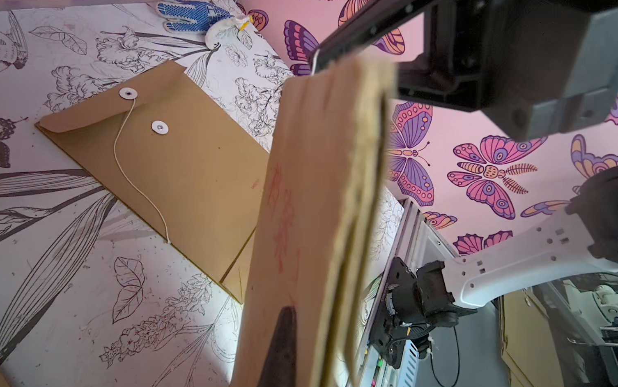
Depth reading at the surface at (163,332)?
About 328 mm.
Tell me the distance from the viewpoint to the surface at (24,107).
About 322 mm.
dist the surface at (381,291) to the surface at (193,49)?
About 592 mm.
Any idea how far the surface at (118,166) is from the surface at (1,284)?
About 158 mm.
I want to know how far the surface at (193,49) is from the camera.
About 534 mm.
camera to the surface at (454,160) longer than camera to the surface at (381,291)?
Yes.
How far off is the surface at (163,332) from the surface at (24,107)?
About 310 mm.
